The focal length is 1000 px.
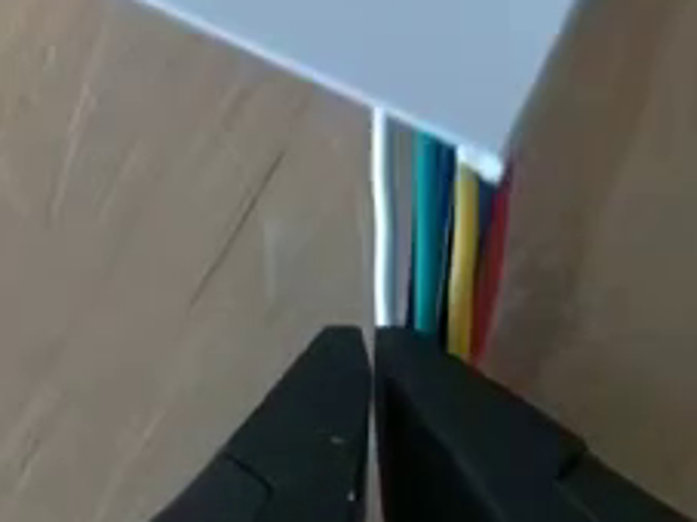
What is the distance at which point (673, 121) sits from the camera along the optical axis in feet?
0.433

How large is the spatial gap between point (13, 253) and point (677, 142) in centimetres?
8.9

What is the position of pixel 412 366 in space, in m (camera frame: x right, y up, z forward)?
(0.006, -0.010, 0.094)

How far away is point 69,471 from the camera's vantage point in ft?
0.428

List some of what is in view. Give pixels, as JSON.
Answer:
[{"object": "cables", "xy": [434, 225]}]

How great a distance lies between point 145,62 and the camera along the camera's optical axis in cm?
13.4

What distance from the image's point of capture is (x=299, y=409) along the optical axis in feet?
0.273

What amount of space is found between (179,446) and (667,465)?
0.062m

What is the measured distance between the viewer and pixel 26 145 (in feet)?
0.437

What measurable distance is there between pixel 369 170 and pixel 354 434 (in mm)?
59

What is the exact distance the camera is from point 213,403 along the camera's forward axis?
13.1 cm

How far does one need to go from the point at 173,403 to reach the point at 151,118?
0.038 meters

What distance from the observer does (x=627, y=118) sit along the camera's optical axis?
0.433ft

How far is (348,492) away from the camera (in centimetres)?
7.0

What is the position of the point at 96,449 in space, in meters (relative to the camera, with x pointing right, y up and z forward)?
(-0.033, -0.025, 0.131)
